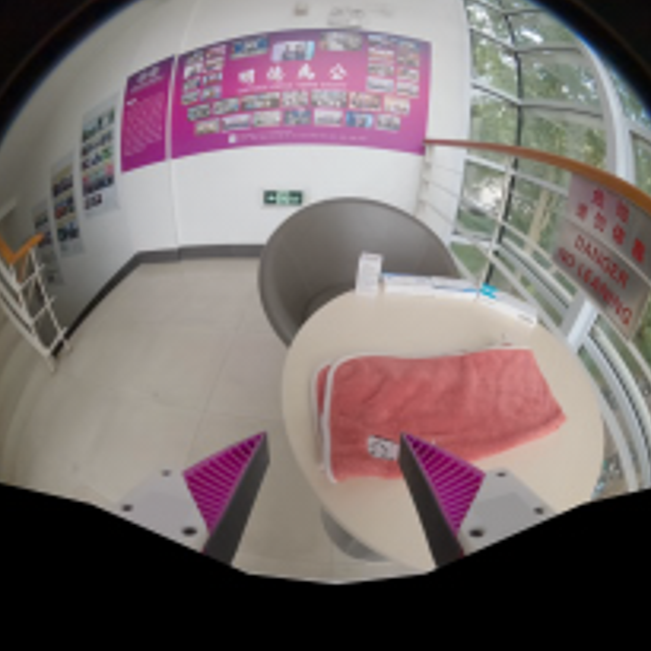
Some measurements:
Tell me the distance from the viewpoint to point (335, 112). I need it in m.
1.69 meters

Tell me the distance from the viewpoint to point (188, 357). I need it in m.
1.43 meters

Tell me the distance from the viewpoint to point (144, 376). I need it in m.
1.29 meters

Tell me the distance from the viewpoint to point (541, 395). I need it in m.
0.31 meters

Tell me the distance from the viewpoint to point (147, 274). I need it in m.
2.27 meters

